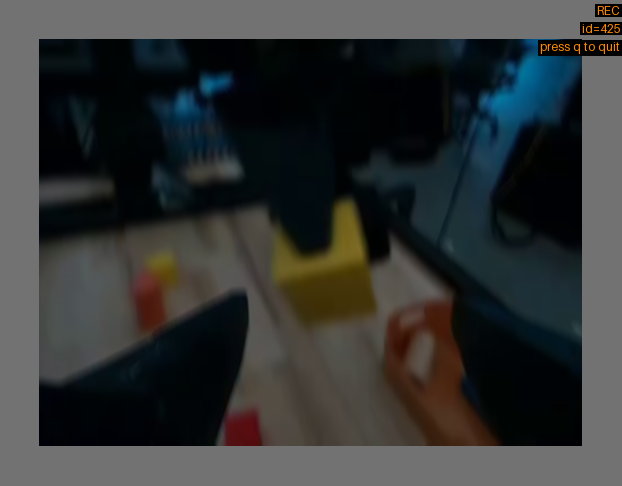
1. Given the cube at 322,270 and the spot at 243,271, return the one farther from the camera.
the spot at 243,271
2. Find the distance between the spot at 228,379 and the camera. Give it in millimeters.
about 91 mm
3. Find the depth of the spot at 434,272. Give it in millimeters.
about 537 mm
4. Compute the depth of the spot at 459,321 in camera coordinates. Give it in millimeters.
about 102 mm
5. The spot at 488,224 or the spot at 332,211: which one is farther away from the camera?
the spot at 488,224
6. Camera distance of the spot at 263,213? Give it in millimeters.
about 627 mm
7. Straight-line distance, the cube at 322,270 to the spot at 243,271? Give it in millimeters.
about 402 mm
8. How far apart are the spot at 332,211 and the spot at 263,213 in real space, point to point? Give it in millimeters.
about 508 mm
